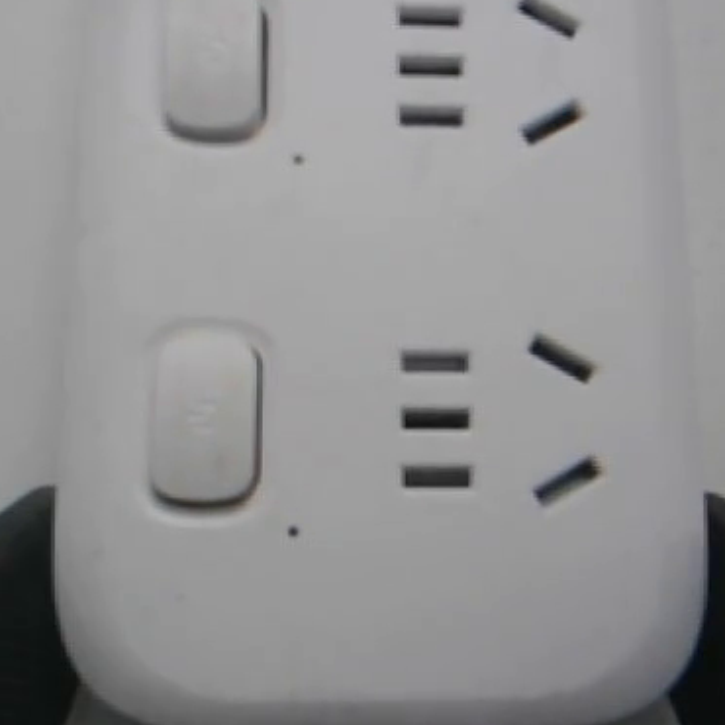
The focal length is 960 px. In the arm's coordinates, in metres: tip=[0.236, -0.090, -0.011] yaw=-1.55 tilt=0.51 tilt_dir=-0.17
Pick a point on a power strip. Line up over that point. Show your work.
Power strip: pixel (381, 479)
Spot straight below the gripper: (384, 603)
Error right in the picture ≈ -0.004 m
Error up in the picture ≈ 0.016 m
Picture right, in the arm's axes = (cos(yaw), sin(yaw)) = (cos(-1.55), sin(-1.55)) = (0.021, -1.000)
Picture up, in the arm's axes = (-sin(yaw), cos(yaw)) = (1.000, 0.021)
Move = error right × picture right + error up × picture up = -0.004 × (0.021, -1.000) + 0.016 × (1.000, 0.021) = (0.016, 0.004) m
New position = tip + move = (0.236, -0.090) + (0.016, 0.004) = (0.252, -0.086) m
Length of the move = √(0.016² + 0.004²) = 0.016 m
Lined up to begin with (within 0.02 m)? 0.016 < 0.02, so yes
